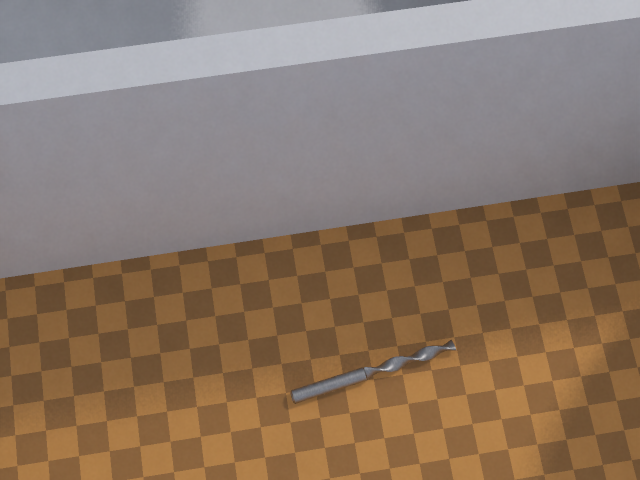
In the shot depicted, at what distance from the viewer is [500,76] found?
0.258 meters

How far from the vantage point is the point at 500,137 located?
0.975ft

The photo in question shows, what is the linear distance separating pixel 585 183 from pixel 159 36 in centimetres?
16.0

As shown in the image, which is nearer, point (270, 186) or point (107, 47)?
point (270, 186)

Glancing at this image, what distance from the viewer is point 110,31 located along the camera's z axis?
36.8cm

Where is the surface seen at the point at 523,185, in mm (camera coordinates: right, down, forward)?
(68, -18, 341)

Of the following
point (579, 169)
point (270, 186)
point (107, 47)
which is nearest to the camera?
point (270, 186)

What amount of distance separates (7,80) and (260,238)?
0.131m

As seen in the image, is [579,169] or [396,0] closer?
[579,169]

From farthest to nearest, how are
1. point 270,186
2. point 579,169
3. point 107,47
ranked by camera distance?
point 107,47 → point 579,169 → point 270,186

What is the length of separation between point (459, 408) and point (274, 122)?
4.86 inches

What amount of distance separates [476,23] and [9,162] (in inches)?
4.77

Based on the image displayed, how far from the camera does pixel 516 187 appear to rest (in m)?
0.341

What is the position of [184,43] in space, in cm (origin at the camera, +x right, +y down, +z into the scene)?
(-3.1, -4.5, 23.5)

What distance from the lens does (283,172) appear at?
0.966 ft

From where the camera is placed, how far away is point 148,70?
0.763ft

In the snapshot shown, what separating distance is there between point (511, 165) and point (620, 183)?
5.7cm

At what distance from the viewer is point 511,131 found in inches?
11.58

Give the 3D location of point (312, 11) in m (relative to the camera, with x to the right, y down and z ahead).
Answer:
(-0.003, -0.084, 0.373)

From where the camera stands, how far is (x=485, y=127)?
288mm

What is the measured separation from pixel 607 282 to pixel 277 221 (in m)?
0.114

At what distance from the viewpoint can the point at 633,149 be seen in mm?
326
